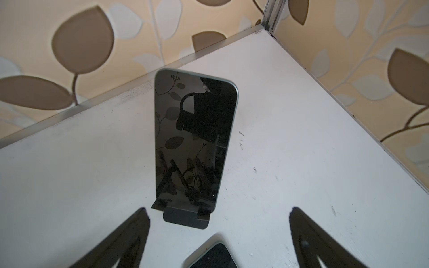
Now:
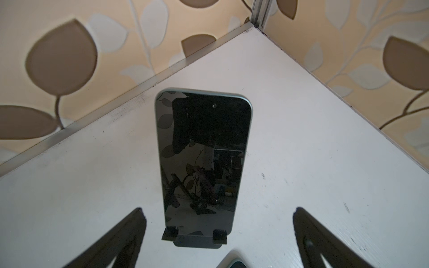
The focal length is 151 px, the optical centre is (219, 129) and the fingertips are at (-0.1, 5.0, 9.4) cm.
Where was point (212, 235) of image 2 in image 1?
[197, 211]
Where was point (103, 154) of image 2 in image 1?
[109, 132]
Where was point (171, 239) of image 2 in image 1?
[160, 208]
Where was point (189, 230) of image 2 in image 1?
[176, 204]
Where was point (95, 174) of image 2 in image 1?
[101, 148]
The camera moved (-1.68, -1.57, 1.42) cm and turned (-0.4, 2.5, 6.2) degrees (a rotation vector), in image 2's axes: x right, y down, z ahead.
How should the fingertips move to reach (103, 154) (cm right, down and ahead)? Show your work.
Match in image 1: (109, 132)
Lens distortion: small
With the camera's turn undone = (109, 132) rotated by (0.4, -2.5, -6.2) degrees = (100, 144)
Shift in y = 144 - 154 = -10 px
Pixels from centre = 144 - 129 = 15 px
Depth = (focal length * move down - pixels from centre * move ahead) / shift = (151 * (-1.57) - 15 * 1.42) / (-10) = (-237.07 - 21.3) / (-10) = -258.37 / (-10) = 25.8 cm
Right of the camera: about -20.1 cm
Down from the camera: about 4.0 cm
From the fingertips = (right, down, depth) - fingertips = (-20.1, 4.0, 25.8) - (-0.1, 5.0, 9.4) = (-20.0, -1.0, 16.4) cm
Between the fingers? no
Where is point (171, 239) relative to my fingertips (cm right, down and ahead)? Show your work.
Match in image 1: (160, 208)
Lens distortion: small, but non-square pixels can throw off triangulation
Estimated depth: about 15.9 cm
Right of the camera: about -5.1 cm
Down from the camera: about 10.8 cm
From the fingertips = (right, down, depth) - fingertips = (-5.1, 10.8, 15.9) - (-0.1, 5.0, 9.4) = (-5.0, 5.8, 6.5) cm
Between the fingers? no
